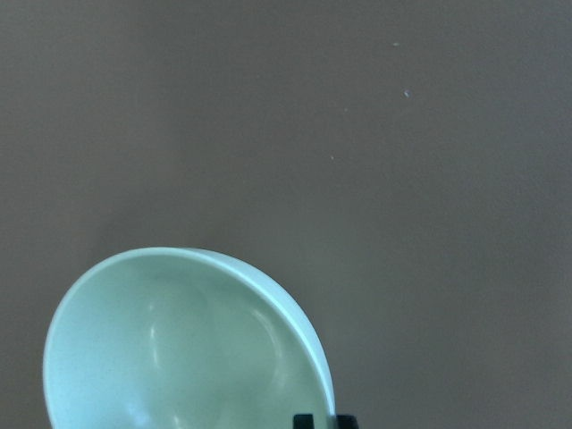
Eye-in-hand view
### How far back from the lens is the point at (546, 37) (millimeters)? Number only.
167

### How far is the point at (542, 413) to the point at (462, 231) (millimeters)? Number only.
90

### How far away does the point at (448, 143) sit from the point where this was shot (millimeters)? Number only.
182

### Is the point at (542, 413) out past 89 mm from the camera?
yes

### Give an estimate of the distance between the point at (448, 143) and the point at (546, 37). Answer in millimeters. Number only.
55

